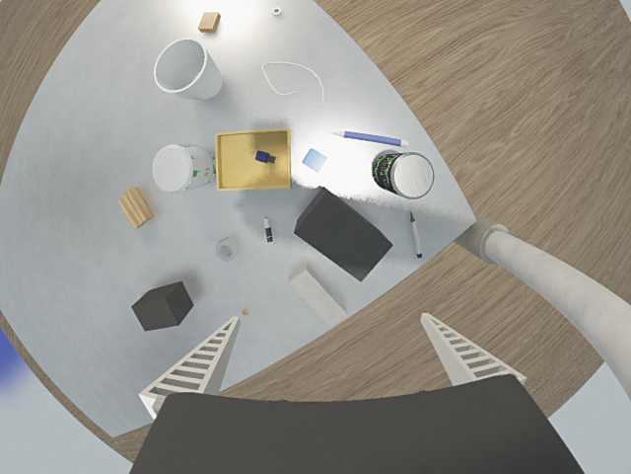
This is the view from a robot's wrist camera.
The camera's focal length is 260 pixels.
Query: What depth does the camera see the cube at column 315, row 160 at?
Result: About 0.419m
Query: What distance is there between the tray at column 244, row 162 and the plug at column 264, row 157?
Result: About 0.040m
Query: Distance, the cube at column 315, row 160 to the box at column 342, row 234?
Result: About 0.131m
Query: Can you measure the block at column 317, row 294 to the can at column 404, row 174?
Result: About 0.265m
